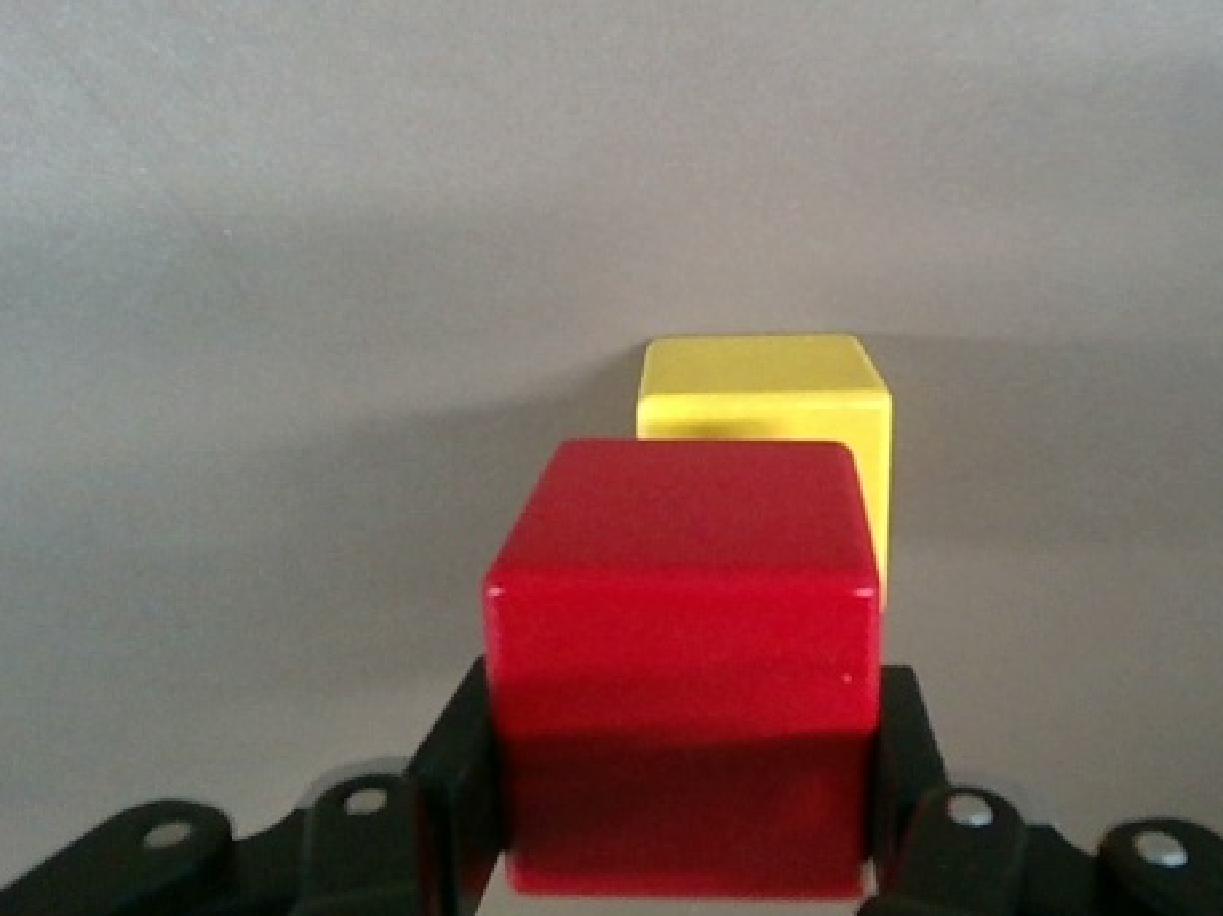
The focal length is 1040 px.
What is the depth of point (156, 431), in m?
0.252
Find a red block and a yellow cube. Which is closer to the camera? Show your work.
Red block: at (676, 663), depth: about 13.1 cm
Yellow cube: at (765, 417), depth: about 20.8 cm
Comparison: 13.1 < 20.8
Answer: red block
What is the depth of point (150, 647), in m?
0.266
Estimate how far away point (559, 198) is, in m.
0.242
